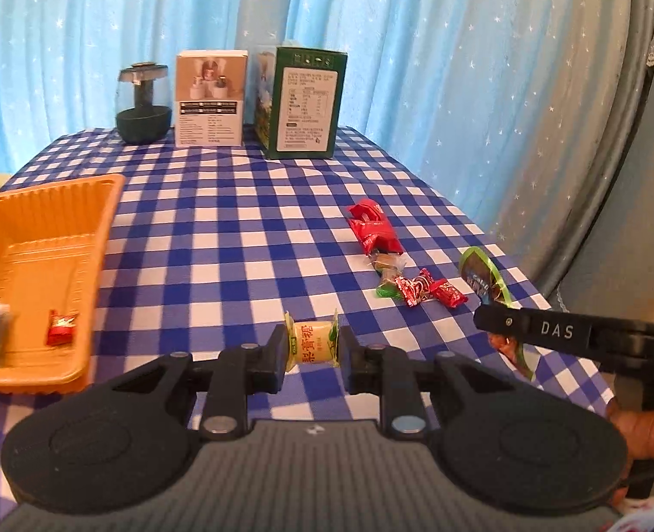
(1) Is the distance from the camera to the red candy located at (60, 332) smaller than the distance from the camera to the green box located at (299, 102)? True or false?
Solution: True.
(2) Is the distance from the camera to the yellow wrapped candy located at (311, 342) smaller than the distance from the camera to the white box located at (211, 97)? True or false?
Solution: True.
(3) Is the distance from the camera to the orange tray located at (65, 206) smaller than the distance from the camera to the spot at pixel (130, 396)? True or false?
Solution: False.
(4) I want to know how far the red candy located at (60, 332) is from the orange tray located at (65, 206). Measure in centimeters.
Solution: About 18.0 cm.
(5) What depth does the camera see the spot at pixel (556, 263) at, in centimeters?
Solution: Maybe 107.6 cm.
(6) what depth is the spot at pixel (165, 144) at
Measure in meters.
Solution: Roughly 0.554 m from the viewpoint.
